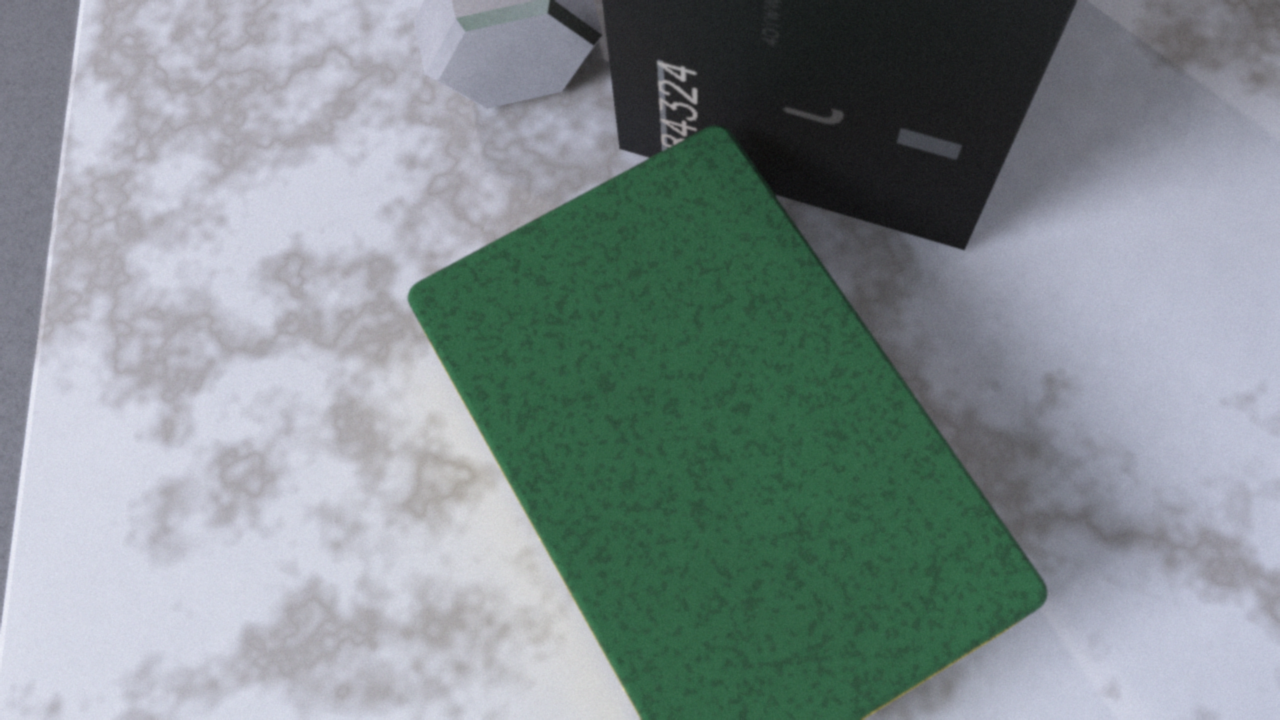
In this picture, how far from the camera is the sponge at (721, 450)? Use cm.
21.3

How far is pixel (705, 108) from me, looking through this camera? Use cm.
23.9

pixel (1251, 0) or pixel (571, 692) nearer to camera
pixel (571, 692)

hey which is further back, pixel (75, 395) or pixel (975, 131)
pixel (75, 395)

